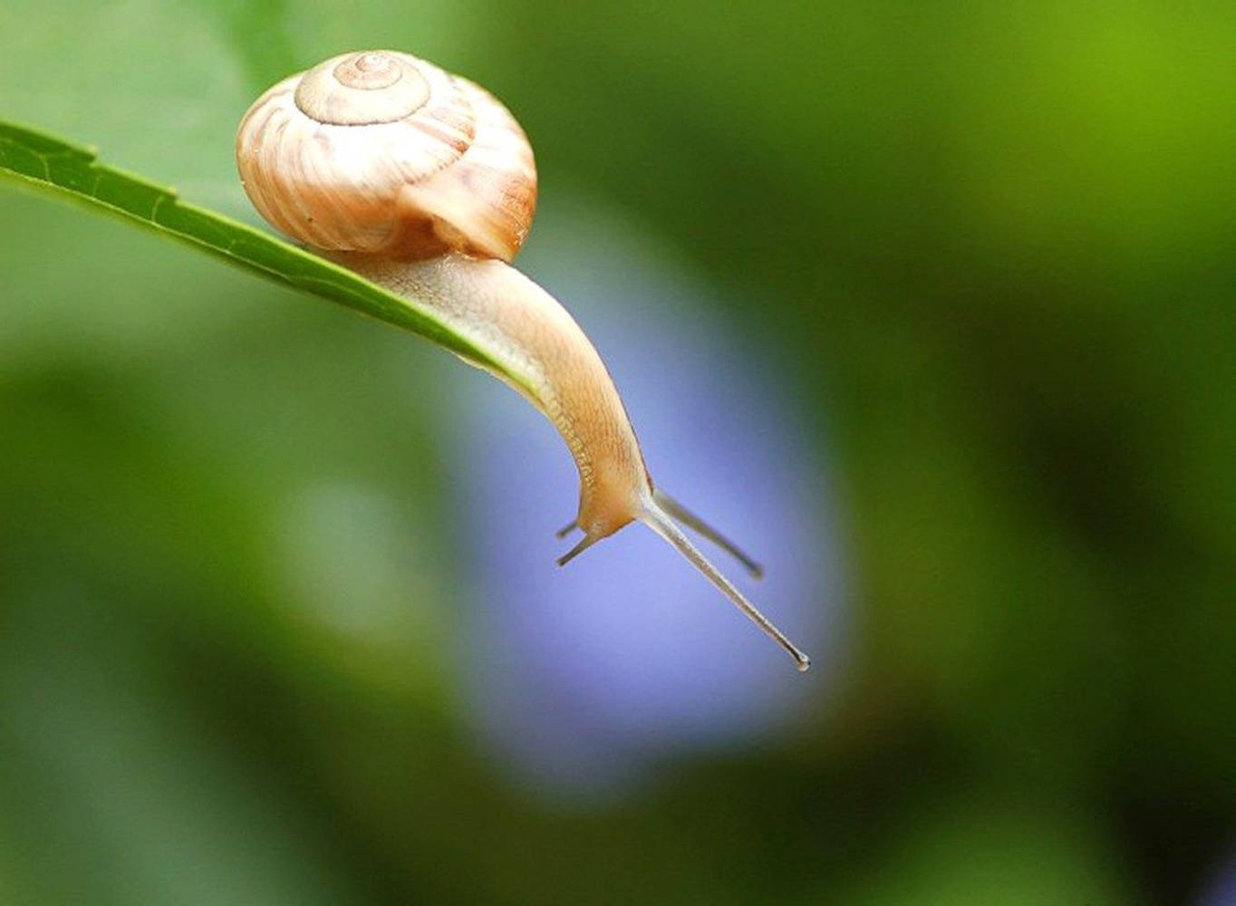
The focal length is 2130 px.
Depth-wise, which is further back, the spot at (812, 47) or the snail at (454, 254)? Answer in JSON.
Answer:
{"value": "spot at (812, 47)"}
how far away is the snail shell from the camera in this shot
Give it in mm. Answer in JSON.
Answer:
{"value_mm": 105}
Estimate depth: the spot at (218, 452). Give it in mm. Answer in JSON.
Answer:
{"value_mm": 147}
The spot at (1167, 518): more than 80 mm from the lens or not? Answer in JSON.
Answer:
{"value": true}
